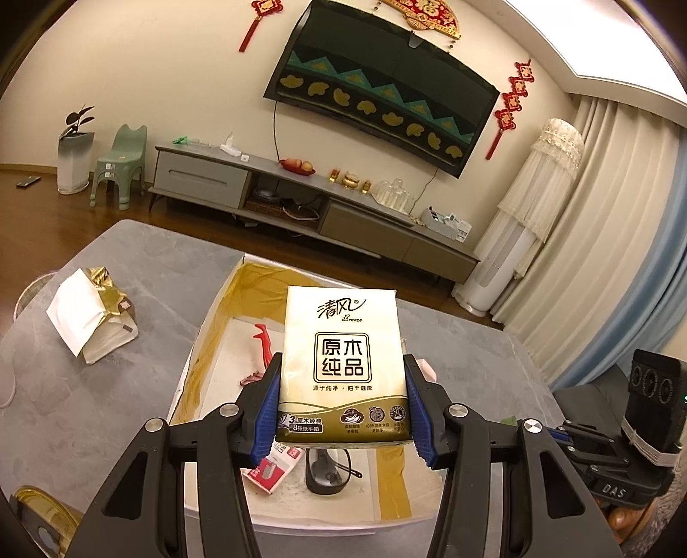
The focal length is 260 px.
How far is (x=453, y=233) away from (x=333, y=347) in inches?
80.02

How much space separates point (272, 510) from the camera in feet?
0.644

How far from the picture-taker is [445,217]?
6.232ft

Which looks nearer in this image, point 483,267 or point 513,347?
point 513,347

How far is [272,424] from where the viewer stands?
0.277 feet

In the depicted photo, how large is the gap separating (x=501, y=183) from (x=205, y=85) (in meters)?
2.355

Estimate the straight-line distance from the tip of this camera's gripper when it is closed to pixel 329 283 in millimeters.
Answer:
244

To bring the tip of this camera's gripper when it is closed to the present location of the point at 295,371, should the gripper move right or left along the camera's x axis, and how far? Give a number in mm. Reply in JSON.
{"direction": "left", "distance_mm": 19}

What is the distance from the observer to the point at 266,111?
53.13 inches

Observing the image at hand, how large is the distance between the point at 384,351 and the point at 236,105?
1835 mm

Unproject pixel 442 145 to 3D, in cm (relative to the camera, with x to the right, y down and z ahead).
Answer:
(67.5, -98.9, 150.5)

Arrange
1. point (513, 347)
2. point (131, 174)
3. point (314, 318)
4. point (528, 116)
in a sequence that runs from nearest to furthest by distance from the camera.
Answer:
point (314, 318) → point (513, 347) → point (131, 174) → point (528, 116)

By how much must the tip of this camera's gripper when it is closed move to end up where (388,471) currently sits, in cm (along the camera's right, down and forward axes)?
(5.1, 16.8, 11.4)

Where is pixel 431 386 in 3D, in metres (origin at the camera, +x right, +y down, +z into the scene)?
(0.034, 0.037, 0.093)

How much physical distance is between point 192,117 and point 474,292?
243.6 centimetres

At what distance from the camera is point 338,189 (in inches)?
61.03

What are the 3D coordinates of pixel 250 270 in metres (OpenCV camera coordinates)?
(-0.127, -0.028, 0.346)

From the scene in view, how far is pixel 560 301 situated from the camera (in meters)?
1.463

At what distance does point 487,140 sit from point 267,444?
2.241 meters

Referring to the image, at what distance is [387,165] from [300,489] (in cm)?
184.1

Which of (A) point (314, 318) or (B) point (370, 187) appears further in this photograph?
(B) point (370, 187)

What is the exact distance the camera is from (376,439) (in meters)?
0.087

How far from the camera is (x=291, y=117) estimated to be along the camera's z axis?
1.400 m

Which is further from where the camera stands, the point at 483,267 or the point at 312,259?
the point at 483,267

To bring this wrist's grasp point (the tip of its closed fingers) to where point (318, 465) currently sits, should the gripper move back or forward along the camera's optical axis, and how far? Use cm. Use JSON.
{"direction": "forward", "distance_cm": 11.9}

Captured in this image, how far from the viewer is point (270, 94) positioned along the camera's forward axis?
1214mm

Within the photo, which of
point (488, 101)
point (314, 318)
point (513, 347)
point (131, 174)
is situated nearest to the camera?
point (314, 318)
